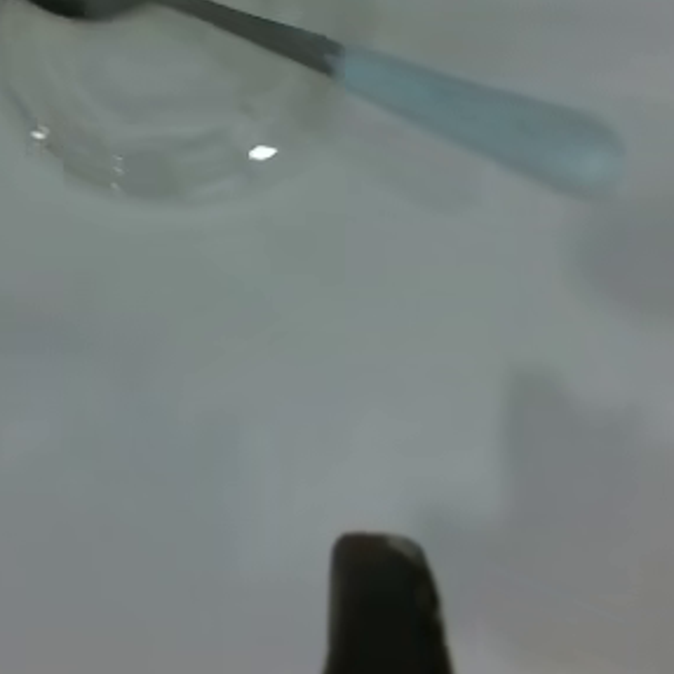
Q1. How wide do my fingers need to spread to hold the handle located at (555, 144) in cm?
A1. 1.4 cm

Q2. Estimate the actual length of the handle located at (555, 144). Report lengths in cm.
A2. 6.5 cm

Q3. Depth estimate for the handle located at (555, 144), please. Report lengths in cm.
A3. 31.1 cm

